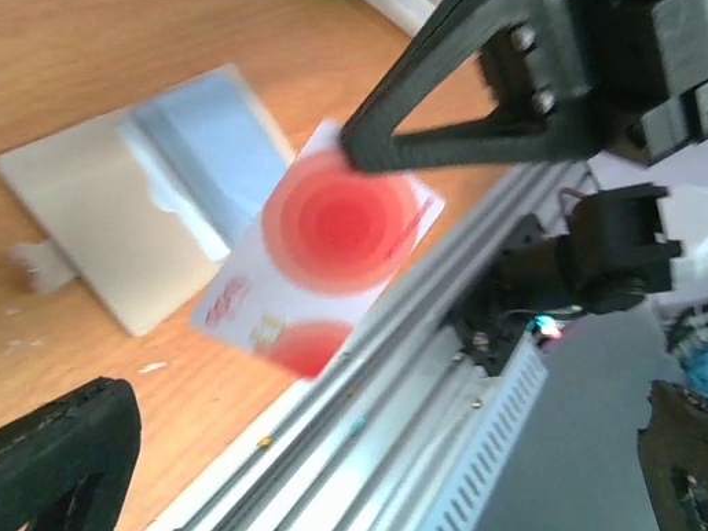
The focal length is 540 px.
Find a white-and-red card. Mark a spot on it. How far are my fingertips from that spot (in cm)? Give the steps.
Where the fingertips would meet: pixel (388, 411), depth ~ 9.5 cm
White-and-red card: pixel (329, 238), depth ~ 18.3 cm
Ahead = object depth - fingertip depth = 18.3 - 9.5 = 8.8 cm
Right of the fingertips ~ -1.9 cm
Down from the fingertips ~ -2.8 cm
Distance = sqrt(ahead**2 + right**2 + down**2) = sqrt(8.8**2 + (-1.9)**2 + (-2.8)**2) = 9.4 cm
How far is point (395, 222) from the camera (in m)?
0.185
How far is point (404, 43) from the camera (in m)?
0.513
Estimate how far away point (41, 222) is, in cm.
24.4
